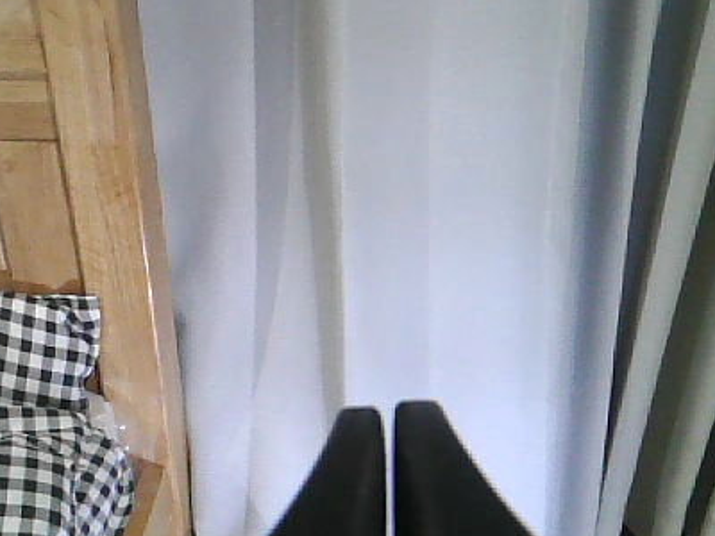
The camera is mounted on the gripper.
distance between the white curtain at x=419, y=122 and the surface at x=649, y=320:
39.5 centimetres
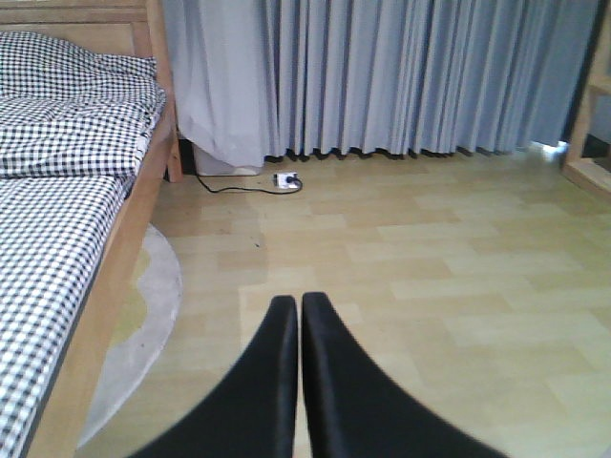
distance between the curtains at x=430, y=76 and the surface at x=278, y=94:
77.2 centimetres
